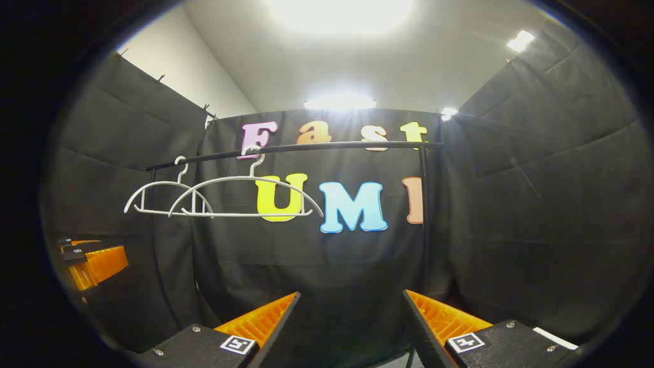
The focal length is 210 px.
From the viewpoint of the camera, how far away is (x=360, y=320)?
33.72 inches

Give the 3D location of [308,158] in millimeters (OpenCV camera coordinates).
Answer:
(-117, -179, 1225)

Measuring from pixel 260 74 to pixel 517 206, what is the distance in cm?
311.3

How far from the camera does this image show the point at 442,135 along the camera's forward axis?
47.40 inches

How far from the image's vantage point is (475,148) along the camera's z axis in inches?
32.90

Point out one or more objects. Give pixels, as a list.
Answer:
- bare white wall strip [168, 75]

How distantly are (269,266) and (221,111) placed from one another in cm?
255.3

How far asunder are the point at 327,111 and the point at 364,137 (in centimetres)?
35.5

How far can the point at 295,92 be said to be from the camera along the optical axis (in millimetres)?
2802

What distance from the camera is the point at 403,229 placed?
994 millimetres

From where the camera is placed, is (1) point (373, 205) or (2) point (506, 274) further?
(1) point (373, 205)

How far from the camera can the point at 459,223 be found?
0.879 m

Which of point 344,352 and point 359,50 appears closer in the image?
point 344,352

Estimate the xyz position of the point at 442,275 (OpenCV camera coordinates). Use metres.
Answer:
(0.637, 0.571, 0.893)

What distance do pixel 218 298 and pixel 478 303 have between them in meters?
1.384

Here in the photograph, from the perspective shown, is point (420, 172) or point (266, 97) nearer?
point (420, 172)

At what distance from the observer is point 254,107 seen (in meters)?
3.155

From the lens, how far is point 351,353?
2.586ft
